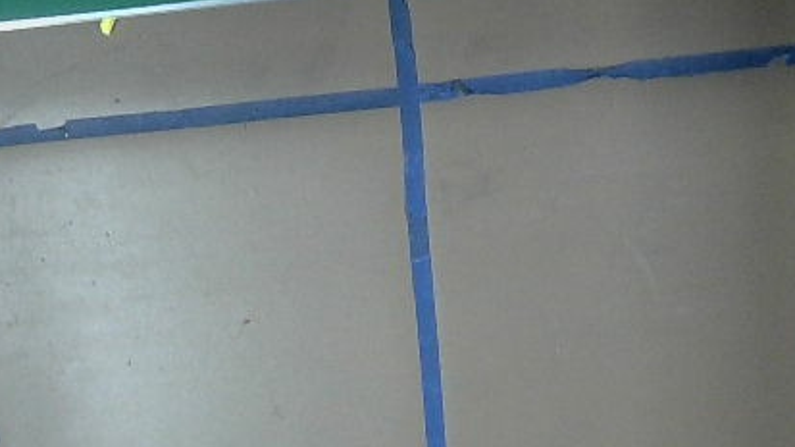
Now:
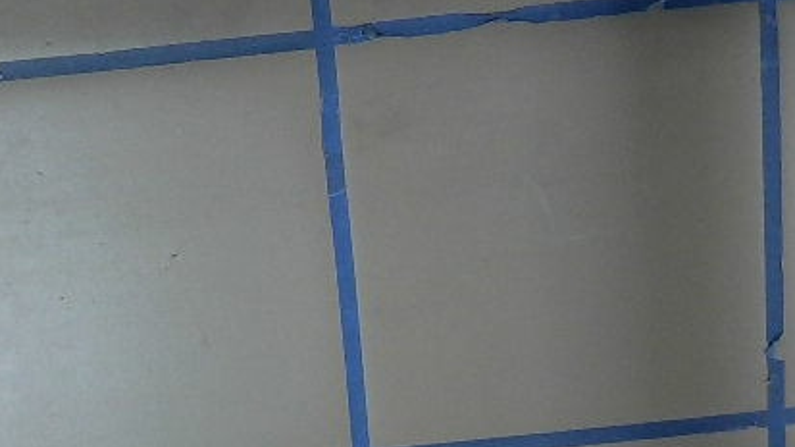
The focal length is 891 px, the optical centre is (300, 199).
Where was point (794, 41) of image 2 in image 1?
out of view
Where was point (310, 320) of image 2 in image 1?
[390, 392]
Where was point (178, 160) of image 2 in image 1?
[251, 223]
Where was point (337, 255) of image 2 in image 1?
[420, 324]
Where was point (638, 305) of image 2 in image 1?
[748, 384]
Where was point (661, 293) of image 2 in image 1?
[774, 372]
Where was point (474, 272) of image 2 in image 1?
[568, 345]
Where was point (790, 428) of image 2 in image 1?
out of view
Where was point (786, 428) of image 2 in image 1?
out of view
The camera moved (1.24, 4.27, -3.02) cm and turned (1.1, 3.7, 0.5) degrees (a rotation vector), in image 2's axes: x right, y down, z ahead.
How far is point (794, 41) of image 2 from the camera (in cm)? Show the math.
Match in image 1: out of view, so can't triangulate
Depth ≈ 48.2 cm
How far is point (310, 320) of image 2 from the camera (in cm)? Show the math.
Match in image 1: (390, 392)
Lens distortion: small
Without the rotation = (390, 392) rotated by (-1.1, -3.7, -0.5) degrees = (334, 409)
Parallax in y = 409 - 320 = 89 px
Pixels from centre = 409 - 199 = 210 px
Depth = (focal length × move down - pixels from centre × move ahead) / parallax = (891 × 4.27 - 210 × (-3.02)) / 89 = (3804.57 - (-634.2)) / 89 = 4438.77 / 89 = 49.9 cm
